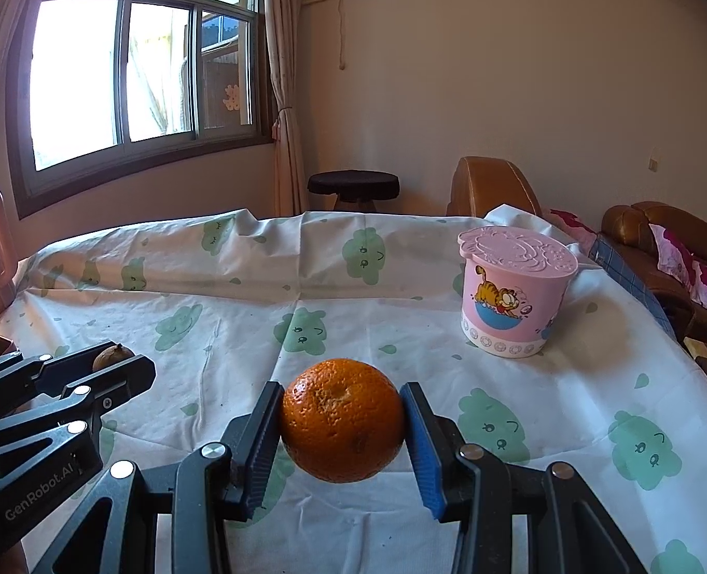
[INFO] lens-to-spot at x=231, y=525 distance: 0.12 m.
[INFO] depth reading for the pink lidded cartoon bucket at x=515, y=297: 0.21 m.
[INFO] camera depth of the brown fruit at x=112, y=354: 0.12 m.
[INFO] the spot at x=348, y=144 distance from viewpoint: 2.30 m.
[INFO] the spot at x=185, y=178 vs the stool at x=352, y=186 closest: The spot at x=185, y=178.
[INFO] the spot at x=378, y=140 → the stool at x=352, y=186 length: 0.62 m.
